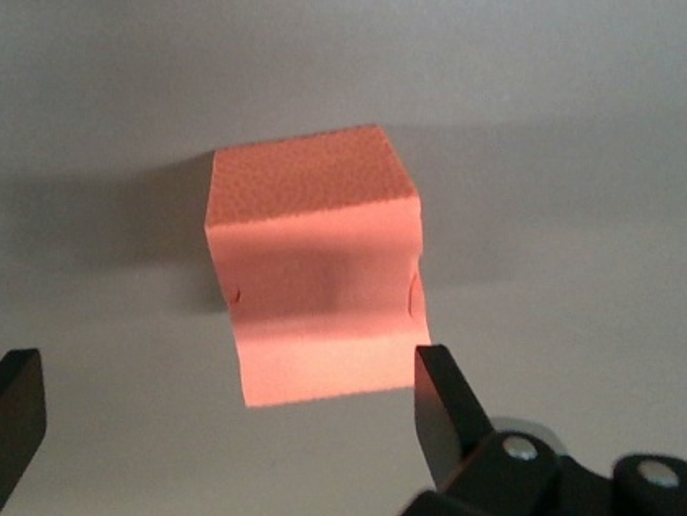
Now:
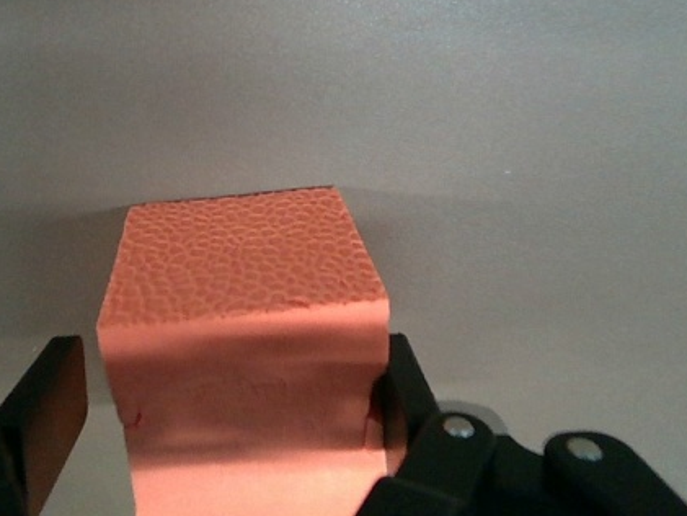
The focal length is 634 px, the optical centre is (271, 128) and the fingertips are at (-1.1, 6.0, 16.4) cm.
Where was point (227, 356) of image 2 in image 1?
[300, 244]
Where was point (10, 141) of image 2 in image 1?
[107, 111]
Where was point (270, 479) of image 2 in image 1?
[339, 341]
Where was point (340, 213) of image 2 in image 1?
[382, 143]
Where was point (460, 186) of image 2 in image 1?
[467, 114]
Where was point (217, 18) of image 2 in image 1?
out of view
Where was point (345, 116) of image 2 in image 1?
[363, 66]
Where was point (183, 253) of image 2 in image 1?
[262, 179]
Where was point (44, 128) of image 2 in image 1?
[131, 98]
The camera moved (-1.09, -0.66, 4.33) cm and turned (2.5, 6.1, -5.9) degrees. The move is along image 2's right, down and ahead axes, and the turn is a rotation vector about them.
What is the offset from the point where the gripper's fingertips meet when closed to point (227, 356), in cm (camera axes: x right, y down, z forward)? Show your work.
Match in image 1: (300, 244)
Lens distortion: small
With the camera's turn undone = (300, 244) rotated by (-2.5, -6.1, 5.9) degrees = (219, 272)
Shift in y = 272 − 356 = -84 px
Pixels from centre = 272 − 128 = 144 px
Depth = (focal length × move down − pixels from centre × move ahead) / shift = (634 × (-0.66) − 144 × 4.33) / (-84) = (-418.44 − 623.52) / (-84) = -1041.96 / (-84) = 12.4 cm
Right of the camera = (x − centre x) × depth / focal length = (227 − 271) × 12.4 / 634 = -0.9 cm
Down from the camera = (y − centre y) × depth / focal length = (356 − 128) × 12.4 / 634 = 4.5 cm
Offset = (right, down, depth) − fingertips = (-0.9, 4.5, 12.4) − (-1.1, 6.0, 16.4) = (0.2, -1.5, -4.0) cm
Is that point where the fingertips would close? no
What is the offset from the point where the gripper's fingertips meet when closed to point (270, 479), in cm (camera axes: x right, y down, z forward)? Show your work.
Match in image 1: (339, 341)
Lens distortion: small
With the camera's turn undone = (339, 341) rotated by (-2.5, -6.1, 5.9) degrees = (248, 374)
Shift in y = 374 − 479 = -105 px
Pixels from centre = 374 − 128 = 246 px
Depth = (focal length × move down − pixels from centre × move ahead) / shift = (634 × (-0.66) − 246 × 4.33) / (-105) = (-418.44 − 1065.18) / (-105) = -1483.62 / (-105) = 14.1 cm
Right of the camera = (x − centre x) × depth / focal length = (270 − 271) × 14.1 / 634 = 0.0 cm
Down from the camera = (y − centre y) × depth / focal length = (479 − 128) × 14.1 / 634 = 7.8 cm
Offset = (right, down, depth) − fingertips = (0.0, 7.8, 14.1) − (-1.1, 6.0, 16.4) = (1.1, 1.8, -2.3) cm
Is that point where the fingertips would close? maybe
